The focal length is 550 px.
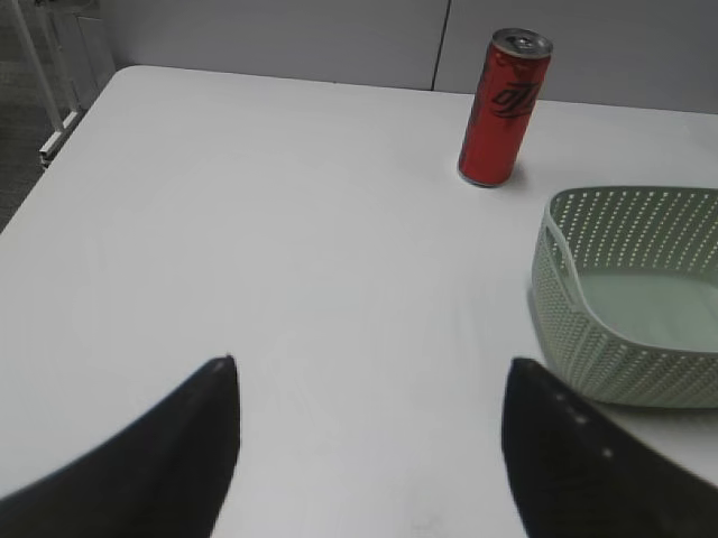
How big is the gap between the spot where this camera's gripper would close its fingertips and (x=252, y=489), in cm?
25.9

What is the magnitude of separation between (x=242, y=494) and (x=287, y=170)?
1.076 feet

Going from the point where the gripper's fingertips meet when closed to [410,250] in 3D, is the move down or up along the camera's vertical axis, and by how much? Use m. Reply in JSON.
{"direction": "up", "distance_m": 0.035}

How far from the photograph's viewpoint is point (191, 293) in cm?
44.7

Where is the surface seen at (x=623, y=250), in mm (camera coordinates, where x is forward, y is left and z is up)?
(481, -226, 3)

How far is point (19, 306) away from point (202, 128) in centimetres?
27.3

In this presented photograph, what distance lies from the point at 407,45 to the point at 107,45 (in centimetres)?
37.3

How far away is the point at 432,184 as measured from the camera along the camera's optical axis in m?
0.57

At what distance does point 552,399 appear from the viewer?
0.319ft

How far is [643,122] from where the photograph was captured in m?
0.70

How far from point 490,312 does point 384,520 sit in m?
0.19

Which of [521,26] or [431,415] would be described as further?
[521,26]

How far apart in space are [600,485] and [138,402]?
0.36 meters

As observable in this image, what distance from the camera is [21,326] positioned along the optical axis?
0.41 meters

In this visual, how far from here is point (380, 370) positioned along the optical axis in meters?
0.41

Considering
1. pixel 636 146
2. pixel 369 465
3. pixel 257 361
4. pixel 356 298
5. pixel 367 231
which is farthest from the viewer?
pixel 636 146

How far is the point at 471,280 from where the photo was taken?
482mm

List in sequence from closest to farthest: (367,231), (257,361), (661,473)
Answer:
(661,473), (257,361), (367,231)

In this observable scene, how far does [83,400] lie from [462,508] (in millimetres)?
258

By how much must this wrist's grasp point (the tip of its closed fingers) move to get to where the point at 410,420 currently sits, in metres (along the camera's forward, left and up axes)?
(0.264, -0.031, -0.084)

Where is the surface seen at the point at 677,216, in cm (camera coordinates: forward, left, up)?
(46.7, -26.4, 3.1)

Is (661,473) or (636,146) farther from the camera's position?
(636,146)

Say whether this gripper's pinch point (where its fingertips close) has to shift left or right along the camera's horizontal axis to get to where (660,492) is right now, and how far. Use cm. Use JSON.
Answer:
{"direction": "right", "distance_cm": 3.6}

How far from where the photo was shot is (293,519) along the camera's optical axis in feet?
1.09

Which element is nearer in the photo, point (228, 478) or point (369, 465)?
point (228, 478)

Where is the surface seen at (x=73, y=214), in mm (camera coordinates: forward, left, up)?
(499, 260, 35)

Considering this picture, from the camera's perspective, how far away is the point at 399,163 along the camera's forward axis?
596 millimetres
